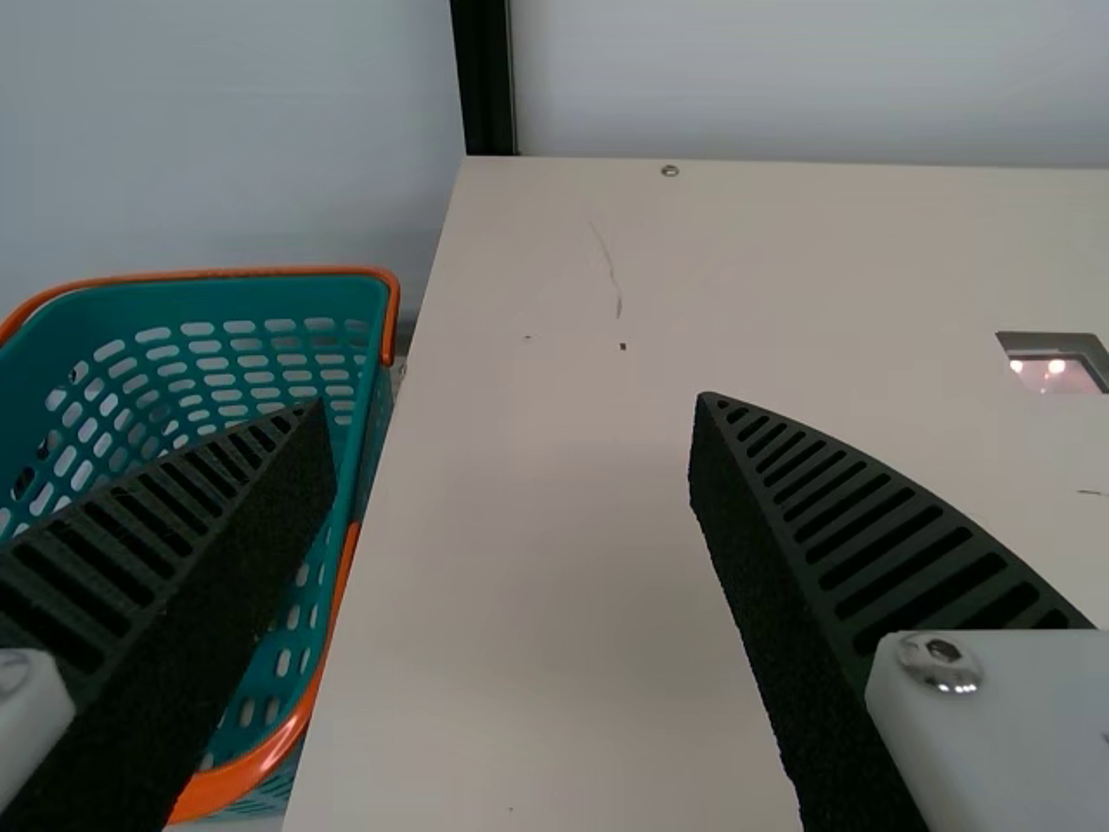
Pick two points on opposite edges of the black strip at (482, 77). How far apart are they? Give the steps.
Actual size ≈ 3.8 cm
Edges: (459, 80), (509, 75)
Size in the image = √((509 - 459)² + (80 - 75)²) = 50 px
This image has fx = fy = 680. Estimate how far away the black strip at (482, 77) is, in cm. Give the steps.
Distance = focal length × actual size / size in the image = 680 × 3.8 / 50 = 51.7 cm
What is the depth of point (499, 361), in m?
0.40
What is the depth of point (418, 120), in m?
0.59
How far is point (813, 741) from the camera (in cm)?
8.2
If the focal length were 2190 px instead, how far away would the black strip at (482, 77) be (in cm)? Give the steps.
Distance = focal length × actual size / size in the image = 2190 × 3.8 / 50 = 166.4 cm
